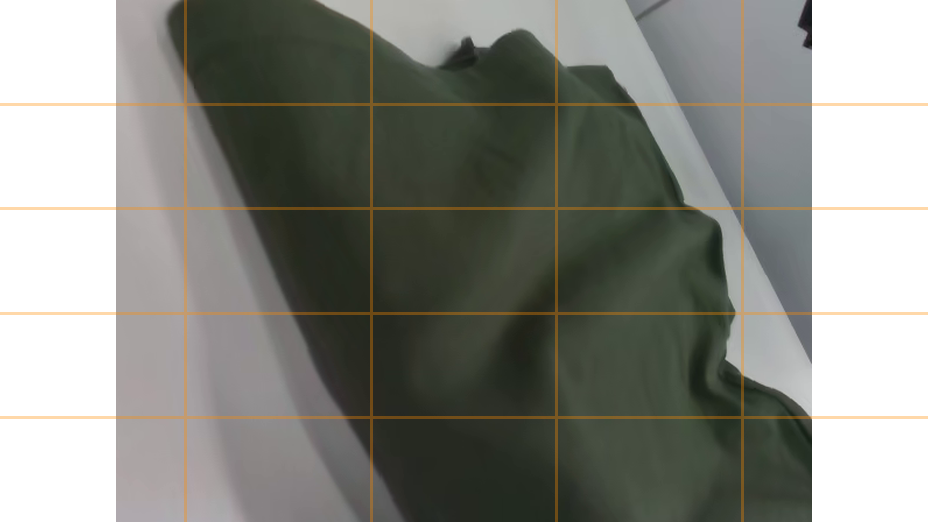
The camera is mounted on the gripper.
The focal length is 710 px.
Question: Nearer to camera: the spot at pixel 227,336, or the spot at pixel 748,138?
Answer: The spot at pixel 227,336.

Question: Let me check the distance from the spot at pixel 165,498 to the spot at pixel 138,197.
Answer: 7.2 centimeters.

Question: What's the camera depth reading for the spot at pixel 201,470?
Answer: 16.0 centimeters.

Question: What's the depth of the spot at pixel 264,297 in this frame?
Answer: 19.3 centimeters.

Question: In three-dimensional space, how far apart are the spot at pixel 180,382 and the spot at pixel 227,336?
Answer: 1.8 centimeters.

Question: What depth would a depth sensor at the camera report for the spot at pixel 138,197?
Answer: 17.4 centimeters.

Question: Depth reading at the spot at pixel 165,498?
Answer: 15.1 centimeters.

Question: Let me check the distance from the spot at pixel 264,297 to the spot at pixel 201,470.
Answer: 5.0 centimeters.

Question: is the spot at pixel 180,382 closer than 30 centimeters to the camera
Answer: Yes.

